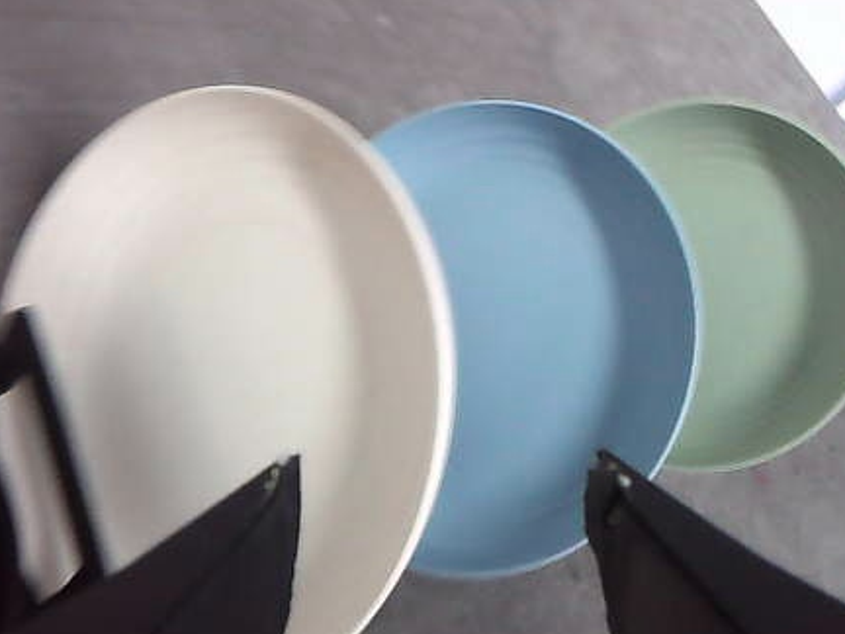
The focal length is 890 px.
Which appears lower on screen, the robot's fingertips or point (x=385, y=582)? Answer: point (x=385, y=582)
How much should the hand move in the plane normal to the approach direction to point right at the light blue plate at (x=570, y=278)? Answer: 5.3 centimeters to the right, 5.2 centimeters down
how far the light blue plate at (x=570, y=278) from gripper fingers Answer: 25.9 centimeters
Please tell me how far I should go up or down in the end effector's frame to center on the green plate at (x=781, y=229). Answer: 5.6 centimeters down
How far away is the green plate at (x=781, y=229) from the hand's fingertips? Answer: 38.7 centimeters
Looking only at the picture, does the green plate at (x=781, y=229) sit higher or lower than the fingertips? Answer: higher
